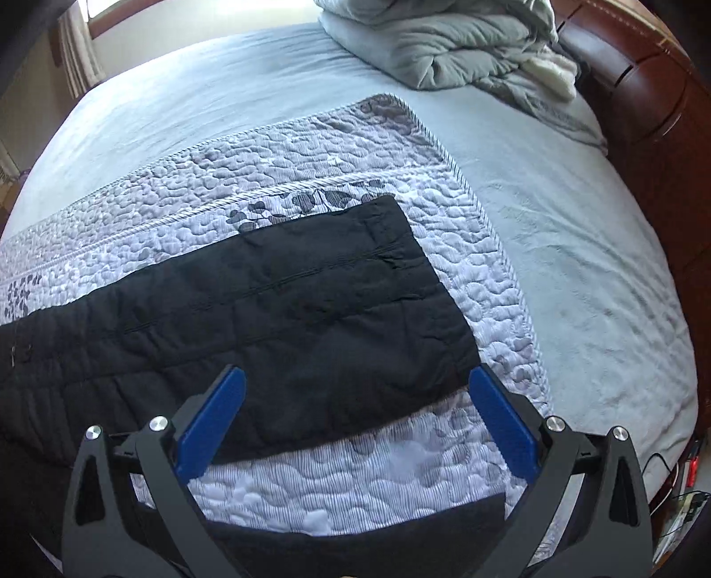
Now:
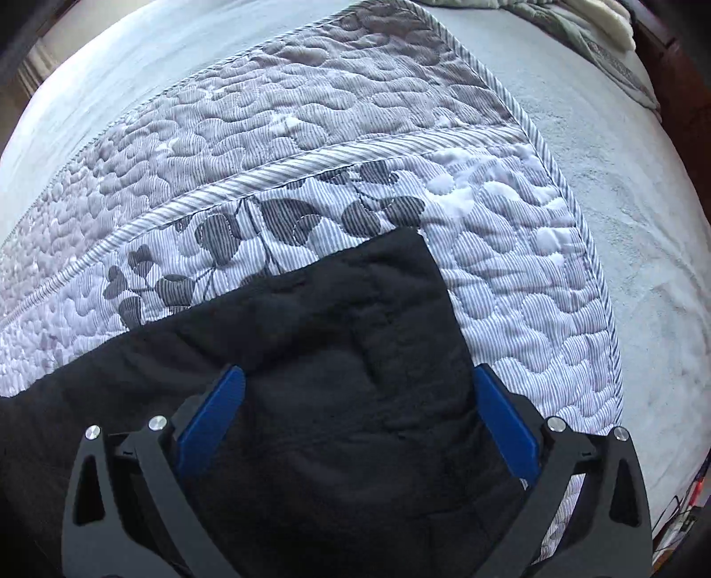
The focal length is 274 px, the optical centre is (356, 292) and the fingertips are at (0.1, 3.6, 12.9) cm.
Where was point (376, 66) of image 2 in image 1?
[378, 136]
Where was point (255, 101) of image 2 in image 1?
[317, 148]
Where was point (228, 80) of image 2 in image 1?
[299, 133]
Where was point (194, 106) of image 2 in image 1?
[281, 143]
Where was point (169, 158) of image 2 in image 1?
[271, 166]
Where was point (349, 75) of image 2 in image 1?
[364, 140]
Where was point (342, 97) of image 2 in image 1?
[361, 151]
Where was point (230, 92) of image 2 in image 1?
[302, 140]
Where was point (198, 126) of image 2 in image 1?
[286, 154]
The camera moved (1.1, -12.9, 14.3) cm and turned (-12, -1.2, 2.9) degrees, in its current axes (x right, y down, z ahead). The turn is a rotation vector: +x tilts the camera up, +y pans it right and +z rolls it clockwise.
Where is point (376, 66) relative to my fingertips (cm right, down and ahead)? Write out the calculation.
Match in image 1: (378, 136)
Lens distortion: too large to triangulate
Estimated depth: about 14.0 cm
Right of the camera: about 1.4 cm
Down from the camera: about -15.5 cm
Offset = (right, down, depth) - fingertips = (1.4, -15.5, 14.0) - (0.1, 3.6, 12.9) = (1.3, -19.1, 1.1) cm
Between the fingers? no
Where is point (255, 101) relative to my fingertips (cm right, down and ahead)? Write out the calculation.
Match in image 1: (317, 148)
Lens distortion: too large to triangulate
Estimated depth: about 14.1 cm
Right of the camera: about -6.8 cm
Down from the camera: about -12.8 cm
Offset = (right, down, depth) - fingertips = (-6.8, -12.8, 14.1) - (0.1, 3.6, 12.9) = (-6.9, -16.4, 1.2) cm
Between the fingers? no
